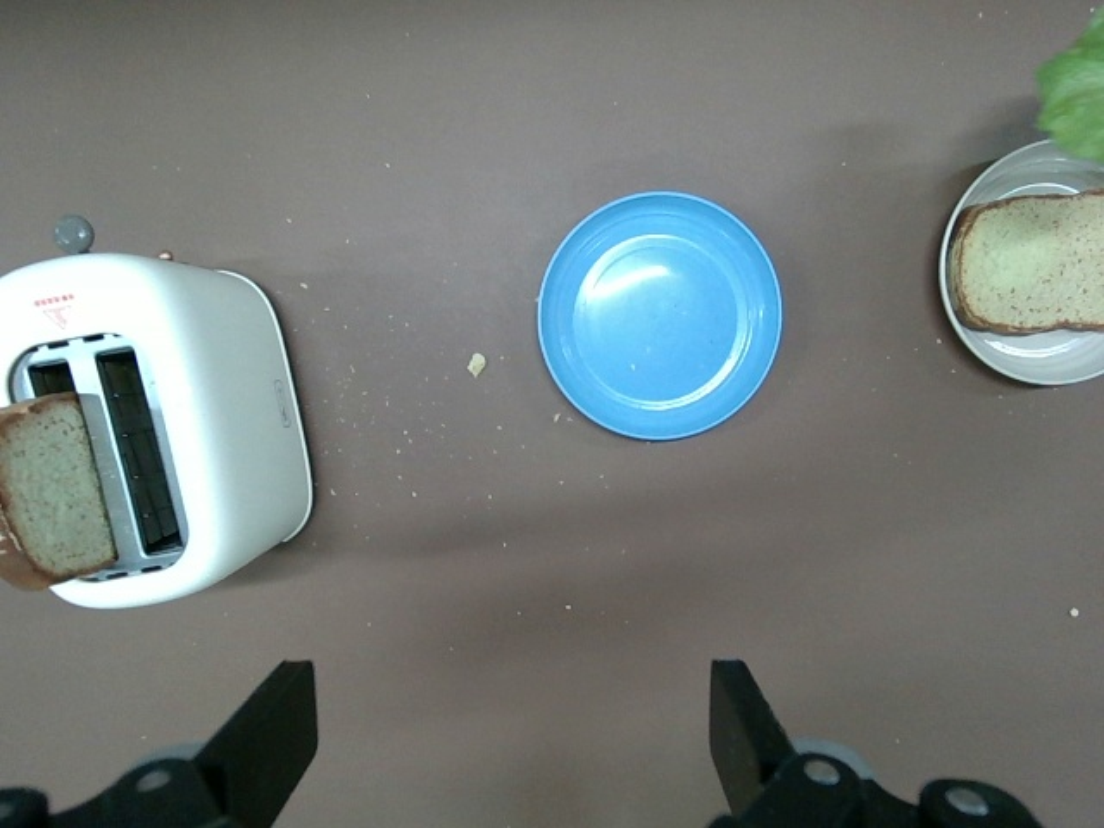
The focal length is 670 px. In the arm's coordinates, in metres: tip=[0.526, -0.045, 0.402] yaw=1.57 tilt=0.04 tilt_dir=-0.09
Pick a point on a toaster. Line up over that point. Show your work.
Toaster: pixel (169, 352)
Where the gripper would land: (547, 433)
Gap right in the picture ≈ -0.226 m
Gap up in the picture ≈ 0.077 m
Picture right, in the arm's axes = (cos(yaw), sin(yaw)) = (cos(1.57), sin(1.57)) = (0.001, 1.000)
Picture up, in the arm's axes = (-sin(yaw), cos(yaw)) = (-1.000, 0.001)
Move = gap right × picture right + gap up × picture up = -0.226 × (0.001, 1.000) + 0.077 × (-1.000, 0.001) = (-0.077, -0.226) m
Goal = tip + move = (0.526, -0.045) + (-0.077, -0.226) = (0.449, -0.271) m
Distance to move = √((-0.077)² + (-0.226)²) = 0.239 m
Lined up before moving (within 0.02 m)? 0.239 ≥ 0.02, so no
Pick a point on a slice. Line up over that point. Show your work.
Slice: pixel (56, 530)
Where the gripper would land: (547, 433)
Gap right in the picture ≈ -0.273 m
Gap up in the picture ≈ -0.021 m
Picture right, in the arm's axes = (cos(yaw), sin(yaw)) = (cos(1.57), sin(1.57)) = (0.001, 1.000)
Picture up, in the arm's axes = (-sin(yaw), cos(yaw)) = (-1.000, 0.001)
Move = gap right × picture right + gap up × picture up = -0.273 × (0.001, 1.000) + (-0.021) × (-1.000, 0.001) = (0.021, -0.273) m
Goal = tip + move = (0.526, -0.045) + (0.021, -0.273) = (0.547, -0.318) m
Distance to move = √(0.021² + (-0.273)²) = 0.274 m
Lined up before moving (within 0.02 m)? 0.274 ≥ 0.02, so no
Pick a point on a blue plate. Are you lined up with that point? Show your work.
Blue plate: pixel (661, 297)
Where the gripper would land: (547, 433)
Gap right in the picture ≈ 0.096 m
Gap up in the picture ≈ 0.112 m
Picture right, in the arm's axes = (cos(yaw), sin(yaw)) = (cos(1.57), sin(1.57)) = (0.001, 1.000)
Picture up, in the arm's axes = (-sin(yaw), cos(yaw)) = (-1.000, 0.001)
Move = gap right × picture right + gap up × picture up = 0.096 × (0.001, 1.000) + 0.112 × (-1.000, 0.001) = (-0.112, 0.096) m
Goal = tip + move = (0.526, -0.045) + (-0.112, 0.096) = (0.414, 0.051) m
Distance to move = √((-0.112)² + 0.096²) = 0.148 m
Lined up (within 0.02 m)? 0.148 ≥ 0.02, so no
